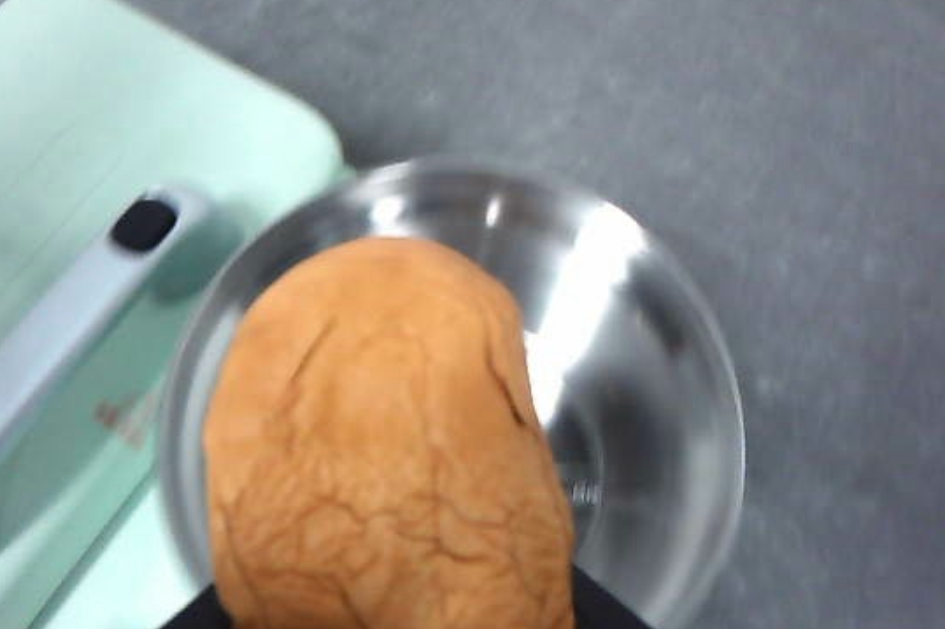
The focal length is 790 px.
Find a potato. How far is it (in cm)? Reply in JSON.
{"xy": [390, 517], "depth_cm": 8.6}
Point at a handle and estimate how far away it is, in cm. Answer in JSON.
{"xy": [135, 258], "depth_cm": 24.2}
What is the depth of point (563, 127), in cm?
41.1
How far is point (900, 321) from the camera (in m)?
0.374
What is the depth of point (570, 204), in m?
0.225
